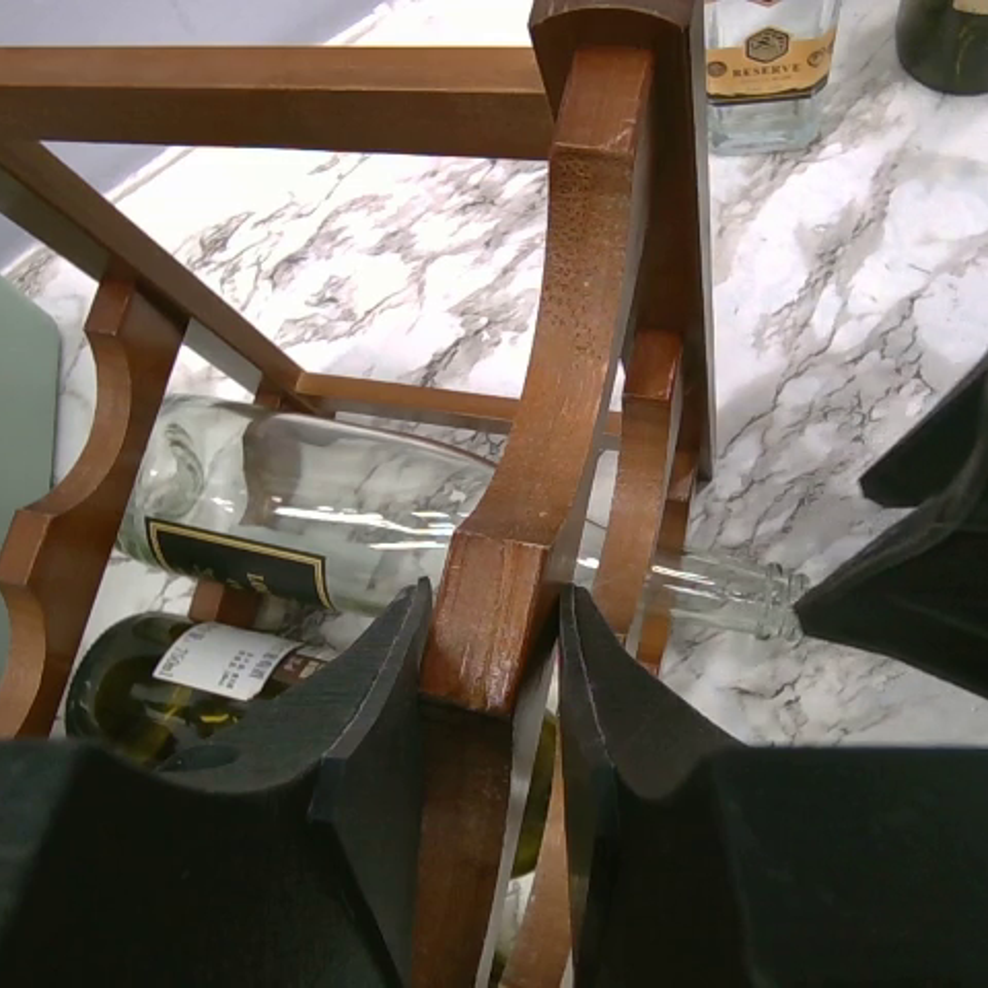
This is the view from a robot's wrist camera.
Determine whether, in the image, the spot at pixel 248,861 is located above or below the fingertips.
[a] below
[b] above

[a] below

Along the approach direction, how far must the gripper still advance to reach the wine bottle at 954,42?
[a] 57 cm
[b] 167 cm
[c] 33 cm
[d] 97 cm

[c] 33 cm

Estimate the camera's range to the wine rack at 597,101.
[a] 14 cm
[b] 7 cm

[a] 14 cm

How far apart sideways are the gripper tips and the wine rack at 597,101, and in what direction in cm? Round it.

2 cm right.

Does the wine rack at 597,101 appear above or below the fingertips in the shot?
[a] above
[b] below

[a] above

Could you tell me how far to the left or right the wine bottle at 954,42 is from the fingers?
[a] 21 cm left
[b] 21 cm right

[b] 21 cm right

